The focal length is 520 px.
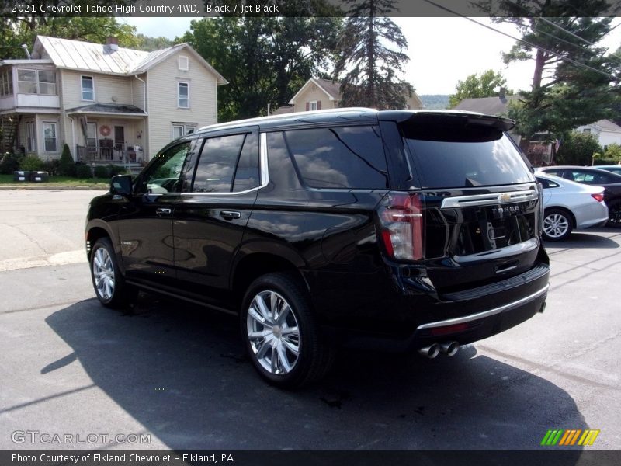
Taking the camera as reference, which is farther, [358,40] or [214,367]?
[358,40]

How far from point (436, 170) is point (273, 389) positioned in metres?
2.01

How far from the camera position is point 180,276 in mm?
4871

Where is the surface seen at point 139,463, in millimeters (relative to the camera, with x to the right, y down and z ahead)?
(-983, 1322, 3012)

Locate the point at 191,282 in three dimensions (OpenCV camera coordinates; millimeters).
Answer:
(-1080, 447, 4754)

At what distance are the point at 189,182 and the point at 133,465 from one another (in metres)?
2.57

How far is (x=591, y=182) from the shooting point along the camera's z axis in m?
13.1

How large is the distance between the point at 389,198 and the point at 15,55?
161ft

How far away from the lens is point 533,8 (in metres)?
26.6

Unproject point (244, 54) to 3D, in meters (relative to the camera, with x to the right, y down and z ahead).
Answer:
(-6.47, -17.58, 51.75)

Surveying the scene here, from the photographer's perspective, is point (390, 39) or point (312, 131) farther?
point (390, 39)

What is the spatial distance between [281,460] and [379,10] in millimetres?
35933

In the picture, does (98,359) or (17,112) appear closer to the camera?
(98,359)

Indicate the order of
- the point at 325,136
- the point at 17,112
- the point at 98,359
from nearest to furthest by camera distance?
the point at 325,136 → the point at 98,359 → the point at 17,112

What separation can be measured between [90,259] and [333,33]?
50525 millimetres

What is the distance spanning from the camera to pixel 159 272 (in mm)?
5141

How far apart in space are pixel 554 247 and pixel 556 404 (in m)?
7.46

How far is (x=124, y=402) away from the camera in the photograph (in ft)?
12.2

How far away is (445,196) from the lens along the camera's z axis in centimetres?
333

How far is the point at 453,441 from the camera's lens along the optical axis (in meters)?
3.26

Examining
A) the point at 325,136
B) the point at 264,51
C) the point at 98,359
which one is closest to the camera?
the point at 325,136

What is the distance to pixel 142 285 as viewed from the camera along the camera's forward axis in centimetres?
542

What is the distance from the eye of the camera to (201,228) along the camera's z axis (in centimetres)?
453
